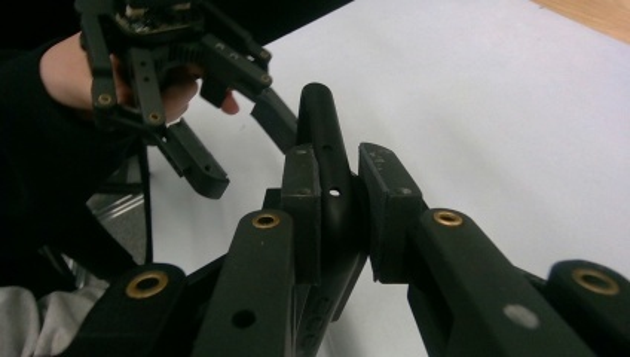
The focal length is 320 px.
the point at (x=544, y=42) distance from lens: 13.1 in
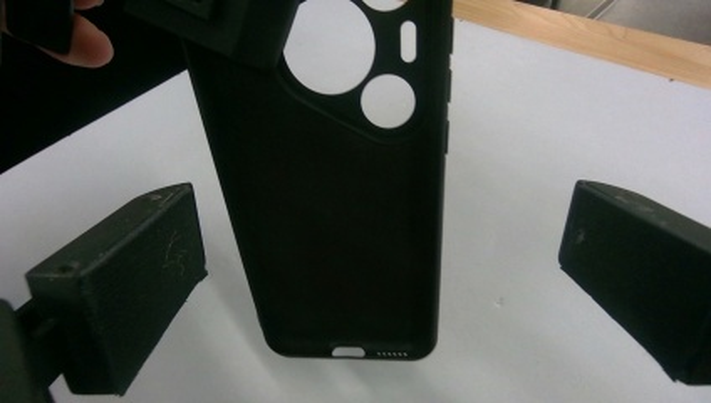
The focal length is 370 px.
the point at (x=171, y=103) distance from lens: 15.1 in
